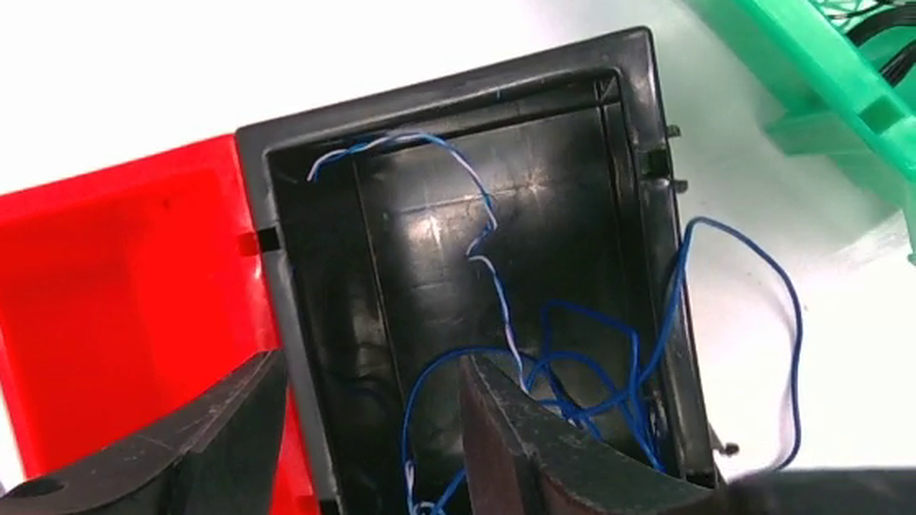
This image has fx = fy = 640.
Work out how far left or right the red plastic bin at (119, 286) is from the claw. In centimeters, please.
left 11.6
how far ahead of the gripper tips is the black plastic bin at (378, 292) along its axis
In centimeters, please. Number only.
8.6
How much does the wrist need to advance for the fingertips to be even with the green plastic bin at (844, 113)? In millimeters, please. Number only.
47
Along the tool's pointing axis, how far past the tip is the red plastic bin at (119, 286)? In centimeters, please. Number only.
10.0
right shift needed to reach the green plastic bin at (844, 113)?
Yes
